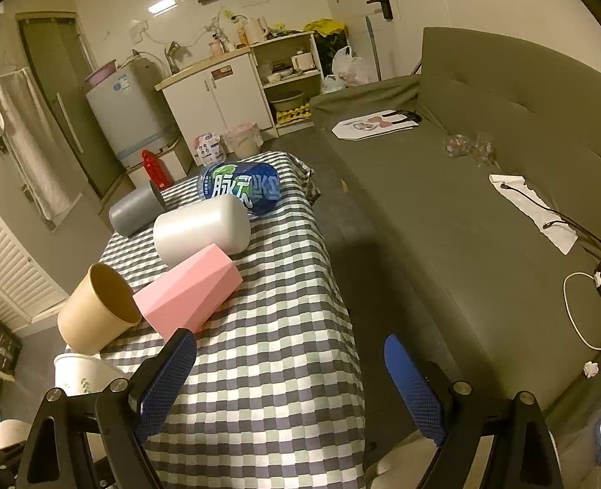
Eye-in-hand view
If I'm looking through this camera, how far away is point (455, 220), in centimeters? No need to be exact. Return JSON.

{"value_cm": 52}

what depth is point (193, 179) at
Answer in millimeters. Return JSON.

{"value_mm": 504}

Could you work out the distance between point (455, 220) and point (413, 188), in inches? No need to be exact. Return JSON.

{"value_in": 6}

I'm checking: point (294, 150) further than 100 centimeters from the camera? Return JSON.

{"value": true}

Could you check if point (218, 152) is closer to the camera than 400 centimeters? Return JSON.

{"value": true}

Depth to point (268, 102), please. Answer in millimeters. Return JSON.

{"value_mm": 1840}

